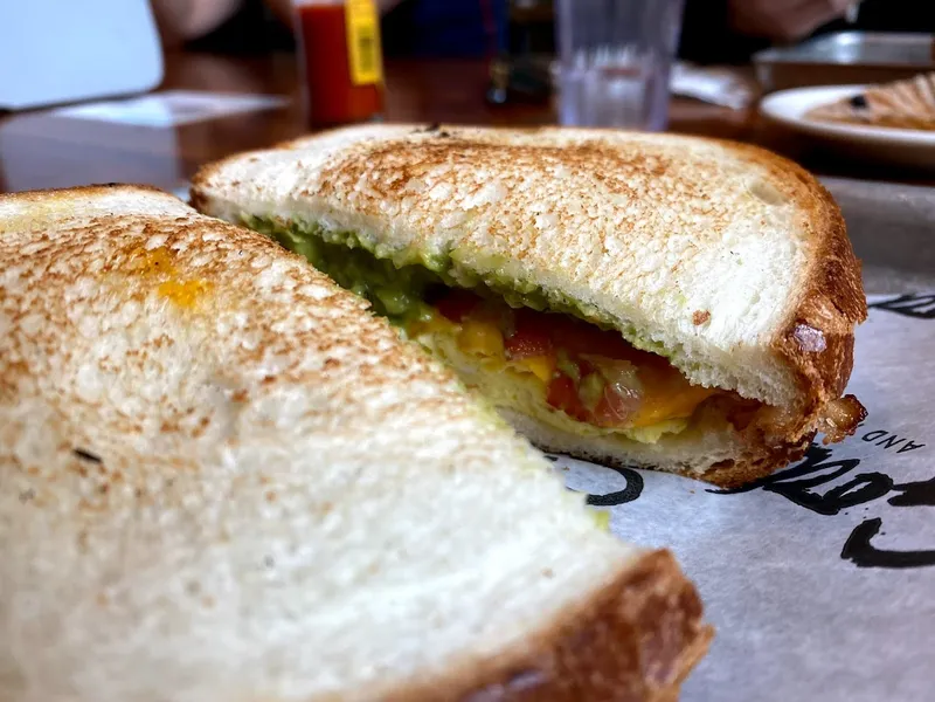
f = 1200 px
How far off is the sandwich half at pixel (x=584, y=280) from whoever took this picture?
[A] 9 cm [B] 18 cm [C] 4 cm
[B]
